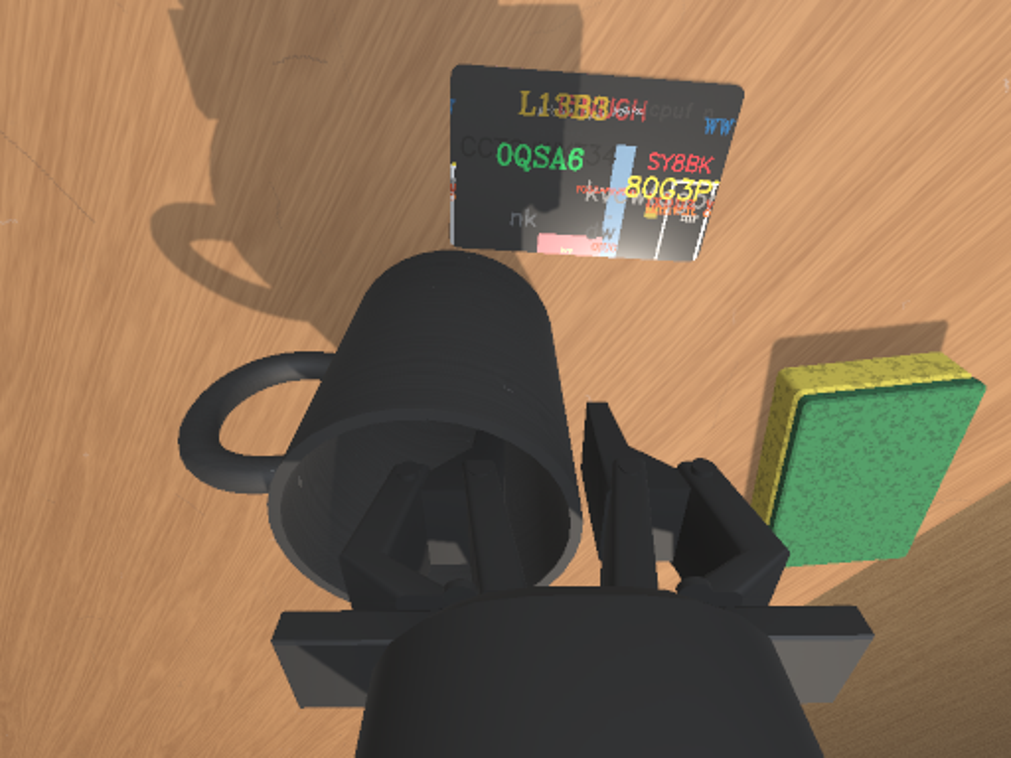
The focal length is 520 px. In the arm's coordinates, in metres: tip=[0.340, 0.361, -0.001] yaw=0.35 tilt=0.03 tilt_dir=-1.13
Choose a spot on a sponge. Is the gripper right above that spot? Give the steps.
Sponge: pixel (859, 453)
Going straight down, the gripper lands at: (532, 326)
Offset right in the image ≈ 0.126 m
Offset up in the image ≈ -0.046 m
Image right, in the arm's axes = (cos(yaw), sin(yaw)) = (cos(0.35), sin(0.35)) = (0.939, 0.343)
Image up, in the arm's axes = (-sin(yaw), cos(yaw)) = (-0.343, 0.939)
Move = offset right × image right + offset up × image up = 0.126 × (0.939, 0.343) + (-0.046) × (-0.343, 0.939) = (0.134, 0.000) m
Goal = tip + move = (0.340, 0.361) + (0.134, 0.000) = (0.474, 0.361) m
Length of the move = √(0.134² + 0.000²) = 0.134 m
Lined up (within 0.02 m)? 0.134 ≥ 0.02, so no
